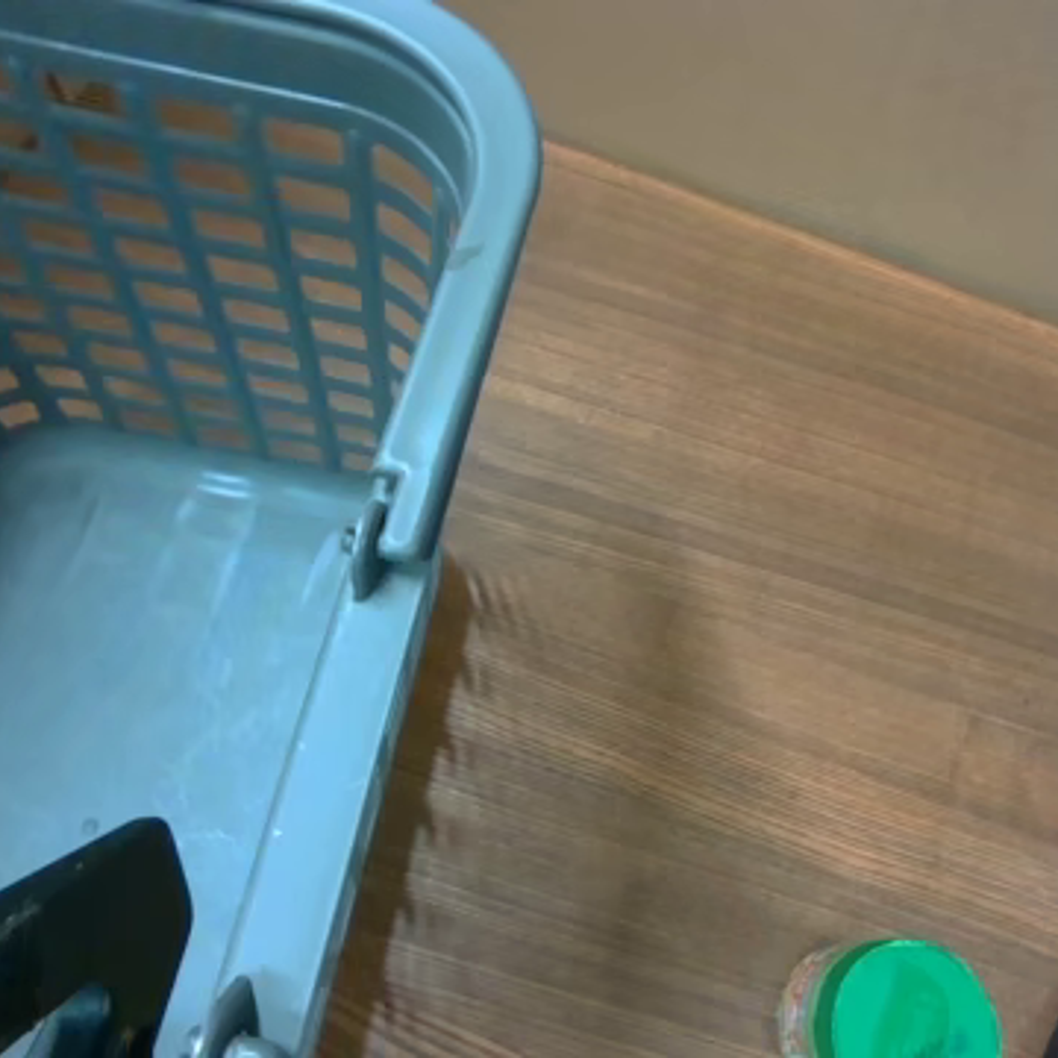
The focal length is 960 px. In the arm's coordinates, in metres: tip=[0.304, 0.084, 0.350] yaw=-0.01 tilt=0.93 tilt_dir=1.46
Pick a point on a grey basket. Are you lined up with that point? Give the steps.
Grey basket: at (127, 221)
Spot straight below the gripper: (557, 976)
Gap right in the picture ≈ -0.171 m
Gap up in the picture ≈ 0.234 m
Picture right, in the arm's axes = (cos(yaw), sin(yaw)) = (cos(-0.01), sin(-0.01)) = (1.000, -0.010)
Picture up, in the arm's axes = (-sin(yaw), cos(yaw)) = (0.010, 1.000)
Move = gap right × picture right + gap up × picture up = -0.171 × (1.000, -0.010) + 0.234 × (0.010, 1.000) = (-0.169, 0.236) m
New position = tip + move = (0.304, 0.084) + (-0.169, 0.236) = (0.135, 0.320) m
Distance to move = √((-0.169)² + 0.236²) = 0.290 m
Lined up (within 0.02 m)? 0.290 ≥ 0.02, so no
